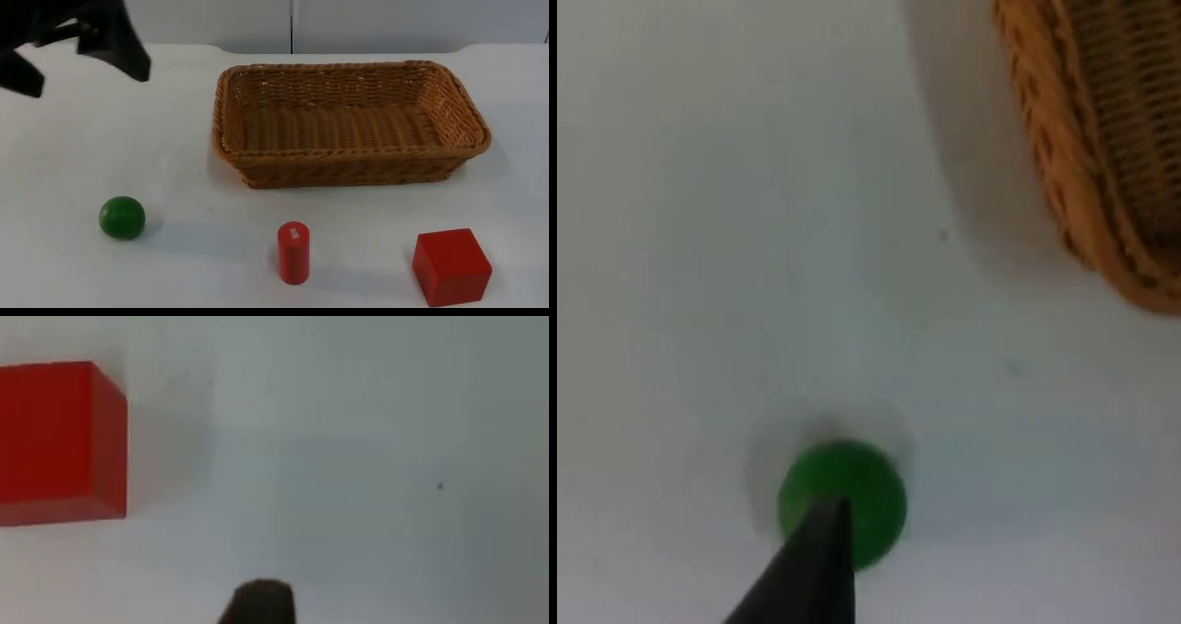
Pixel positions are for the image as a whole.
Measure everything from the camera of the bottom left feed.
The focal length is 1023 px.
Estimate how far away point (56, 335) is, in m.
0.42
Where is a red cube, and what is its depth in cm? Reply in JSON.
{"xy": [34, 443], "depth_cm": 35.2}
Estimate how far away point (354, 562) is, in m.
0.38
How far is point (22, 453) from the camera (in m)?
0.35
